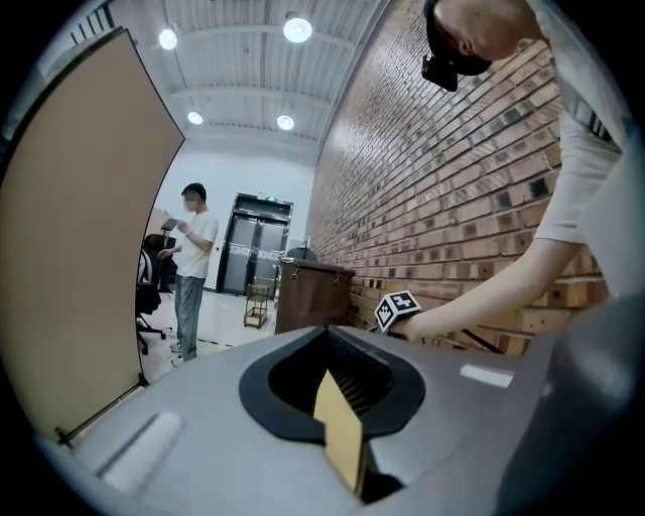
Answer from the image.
The range from the camera to the surface at 367,259 is 0.92 metres.
Measured from the camera, the closer of the surface at 366,210 and the surface at 296,187 is the surface at 366,210.
Weighing the surface at 356,279 against the surface at 338,145 for camera distance, the nearer is the surface at 356,279.
distance from the surface at 356,279 to the surface at 218,155 is roughly 5.92 metres
From where the picture was taken, the surface at 218,155 is about 3.96 metres away.
Along the camera's viewing axis, the surface at 243,274 is 4.14 metres out.
